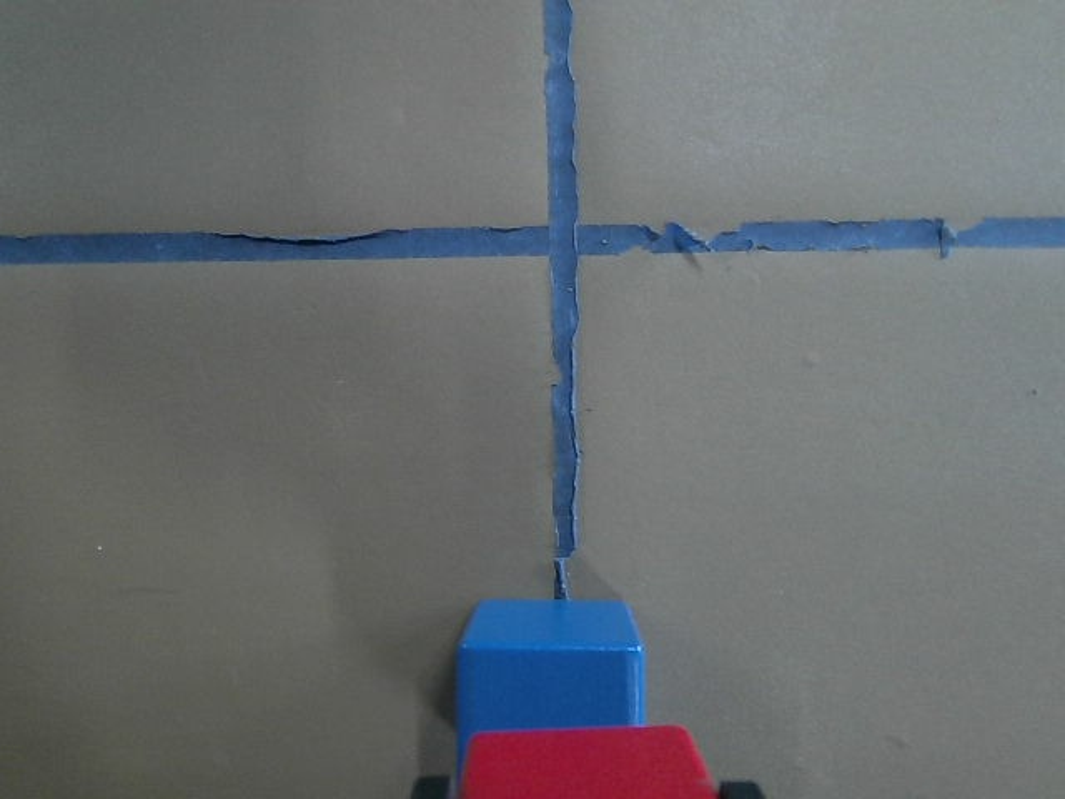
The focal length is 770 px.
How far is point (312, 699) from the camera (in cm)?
25.6
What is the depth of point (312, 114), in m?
0.258
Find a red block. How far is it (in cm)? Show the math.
Position in the image: (584, 763)
Opposite edges: (466, 762), (704, 762)
Apparent span = 704 - 466 = 238 px
Physical span: about 4.9 cm
Distance from the camera = focal length * physical span / apparent span = 770 * 4.9 / 238 = 15.9 cm
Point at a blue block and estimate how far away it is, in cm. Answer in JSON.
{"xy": [549, 658], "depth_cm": 20.4}
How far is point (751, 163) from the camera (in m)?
0.257
